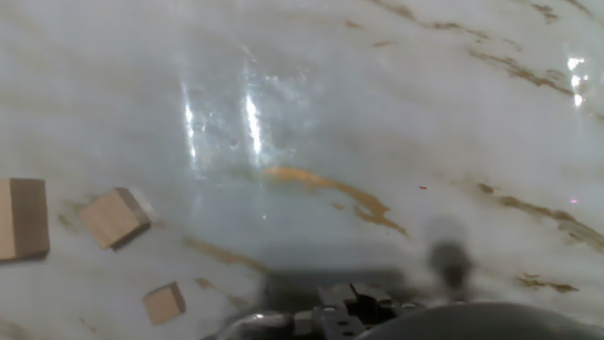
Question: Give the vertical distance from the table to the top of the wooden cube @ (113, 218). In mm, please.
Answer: 29

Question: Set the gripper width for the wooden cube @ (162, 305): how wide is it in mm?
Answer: 26

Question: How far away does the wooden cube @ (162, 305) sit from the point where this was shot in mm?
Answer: 343

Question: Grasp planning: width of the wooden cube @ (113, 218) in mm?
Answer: 36

